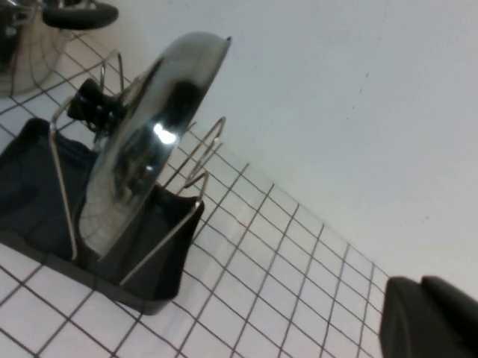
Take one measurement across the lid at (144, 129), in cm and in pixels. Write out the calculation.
Physical span ≈ 18.5 cm
Opposite edges: (85, 242), (196, 32)
Span in pixels = sqrt((196 - 85)^2 + (242 - 32)^2) = 238 px
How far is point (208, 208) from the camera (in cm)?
56.9
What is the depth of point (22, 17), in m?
0.42
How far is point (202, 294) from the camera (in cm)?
48.5
